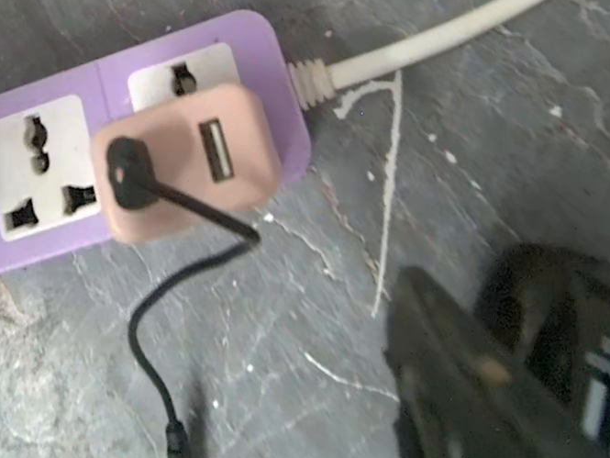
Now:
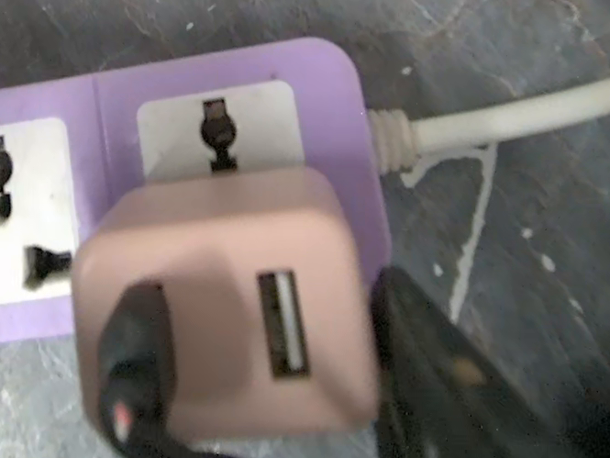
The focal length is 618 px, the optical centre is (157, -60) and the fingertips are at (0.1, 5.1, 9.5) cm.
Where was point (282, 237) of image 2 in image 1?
[210, 101]
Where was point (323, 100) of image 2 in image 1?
[251, 49]
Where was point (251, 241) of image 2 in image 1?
[191, 107]
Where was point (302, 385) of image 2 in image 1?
[232, 182]
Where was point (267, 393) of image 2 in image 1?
[212, 189]
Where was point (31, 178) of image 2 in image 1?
[60, 139]
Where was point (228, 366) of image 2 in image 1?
[187, 179]
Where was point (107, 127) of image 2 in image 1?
[109, 94]
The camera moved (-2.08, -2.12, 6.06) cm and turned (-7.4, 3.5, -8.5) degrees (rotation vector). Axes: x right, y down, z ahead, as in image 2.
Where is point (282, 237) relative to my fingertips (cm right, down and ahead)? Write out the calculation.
In image 1: (210, 101)
Lens distortion: small
Corrected for the turn = (210, 101) rotated by (7.4, -3.5, 8.5) degrees = (153, 21)
Shift in y = 21 - 237 = -216 px
Pixels from centre = 21 - (-60) = 81 px
Depth = (focal length * move down - pixels from centre * move ahead) / shift = (618 * (-2.12) - 81 * 6.06) / (-216) = (-1310.16 - 490.86) / (-216) = -1801.02 / (-216) = 8.3 cm
Right of the camera ≈ 1.7 cm
Down from the camera ≈ 3.7 cm
Offset = (right, down, depth) - fingertips = (1.7, 3.7, 8.3) - (0.1, 5.1, 9.5) = (1.6, -1.4, -1.2) cm
Between the fingers? maybe
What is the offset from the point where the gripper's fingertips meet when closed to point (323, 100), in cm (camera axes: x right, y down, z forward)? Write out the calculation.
In image 1: (251, 49)
Lens distortion: small
Corrected for the turn = (251, 49) rotated by (7.4, -3.5, 8.5) degrees = (201, -23)
Shift in y = -23 - 100 = -123 px
Pixels from centre = -23 - (-60) = 37 px
Depth = (focal length * move down - pixels from centre * move ahead) / shift = (618 * (-2.12) - 37 * 6.06) / (-123) = (-1310.16 - 224.22) / (-123) = -1534.38 / (-123) = 12.5 cm
Right of the camera ≈ 3.3 cm
Down from the camera ≈ 3.0 cm
Offset = (right, down, depth) - fingertips = (3.3, 3.0, 12.5) - (0.1, 5.1, 9.5) = (3.2, -2.1, 3.0) cm
Between the fingers? no
